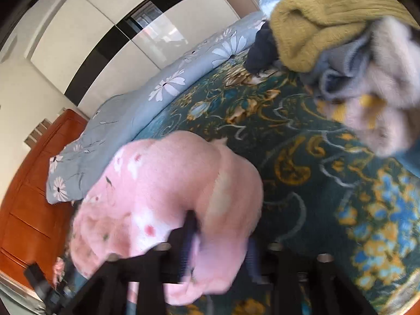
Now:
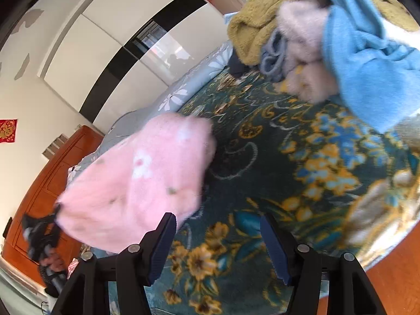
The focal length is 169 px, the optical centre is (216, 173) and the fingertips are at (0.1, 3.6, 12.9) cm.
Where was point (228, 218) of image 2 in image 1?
[265, 298]
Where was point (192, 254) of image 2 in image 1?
out of view
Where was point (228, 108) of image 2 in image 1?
[248, 118]
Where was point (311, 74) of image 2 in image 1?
[396, 127]
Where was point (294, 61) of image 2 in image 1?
[367, 91]
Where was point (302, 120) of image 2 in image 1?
[363, 176]
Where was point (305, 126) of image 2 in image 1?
[367, 188]
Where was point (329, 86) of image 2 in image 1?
[404, 144]
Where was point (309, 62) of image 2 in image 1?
[393, 107]
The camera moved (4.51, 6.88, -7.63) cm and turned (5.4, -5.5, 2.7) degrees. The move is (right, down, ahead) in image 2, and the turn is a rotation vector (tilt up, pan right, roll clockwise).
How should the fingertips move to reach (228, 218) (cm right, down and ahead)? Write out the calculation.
Match in image 1: (265, 298)
Lens distortion: too large to triangulate
Depth by eye ≈ 17.4 cm
Right of the camera ≈ 1.3 cm
Down from the camera ≈ 4.8 cm
From the fingertips = (right, down, depth) - fingertips = (1.3, 4.8, 17.4) - (0.1, 3.6, 12.9) = (1.2, 1.2, 4.5) cm
If I closed now, would that point be between the fingertips? no
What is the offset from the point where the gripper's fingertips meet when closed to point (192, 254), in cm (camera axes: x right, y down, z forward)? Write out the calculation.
Match in image 1: out of view, so can't triangulate
Depth by eye ≈ 17.9 cm
Right of the camera ≈ -2.8 cm
Down from the camera ≈ 9.4 cm
From the fingertips = (right, down, depth) - fingertips = (-2.8, 9.4, 17.9) - (0.1, 3.6, 12.9) = (-2.9, 5.8, 5.0) cm
If I closed now, would that point be between the fingertips? no
